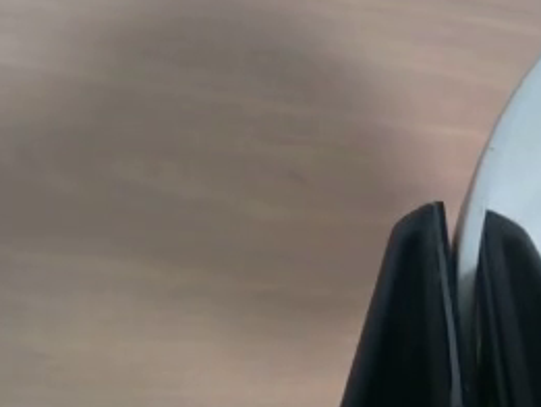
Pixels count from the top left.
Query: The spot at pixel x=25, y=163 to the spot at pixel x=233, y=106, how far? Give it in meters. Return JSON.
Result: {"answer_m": 0.091}
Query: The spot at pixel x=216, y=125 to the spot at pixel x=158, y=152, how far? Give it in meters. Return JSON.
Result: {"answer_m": 0.030}
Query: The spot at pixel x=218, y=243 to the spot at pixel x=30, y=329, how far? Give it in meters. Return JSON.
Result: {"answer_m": 0.077}
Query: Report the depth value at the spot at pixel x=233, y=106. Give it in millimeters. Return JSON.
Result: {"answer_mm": 329}
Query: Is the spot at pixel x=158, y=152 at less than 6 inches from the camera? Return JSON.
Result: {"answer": false}
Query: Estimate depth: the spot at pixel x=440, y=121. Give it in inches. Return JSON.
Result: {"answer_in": 13.6}
